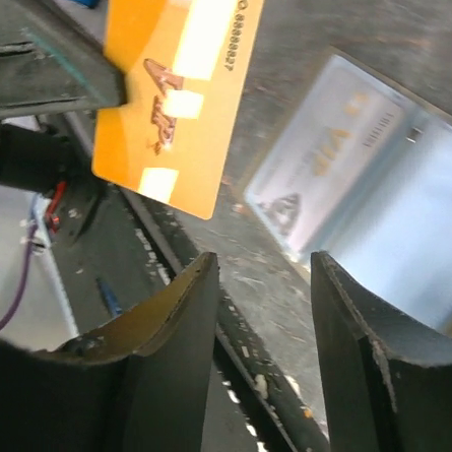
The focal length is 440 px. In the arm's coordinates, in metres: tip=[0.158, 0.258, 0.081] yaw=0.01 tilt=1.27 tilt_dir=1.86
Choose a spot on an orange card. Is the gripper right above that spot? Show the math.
Orange card: pixel (185, 7)
Going straight down, the gripper lands at: (372, 280)
Error right in the image ≈ 0.001 m
Error up in the image ≈ 0.078 m
Image right, in the arm's axes = (cos(yaw), sin(yaw)) = (cos(0.01), sin(0.01)) = (1.000, 0.010)
Image up, in the arm's axes = (-sin(yaw), cos(yaw)) = (-0.010, 1.000)
Move = error right × image right + error up × image up = 0.001 × (1.000, 0.010) + 0.078 × (-0.010, 1.000) = (0.000, 0.078) m
Target = tip + move = (0.158, 0.258) + (0.000, 0.078) = (0.158, 0.336) m
Distance to move = √(0.000² + 0.078²) = 0.078 m
Lined up (within 0.02 m)? 0.078 ≥ 0.02, so no
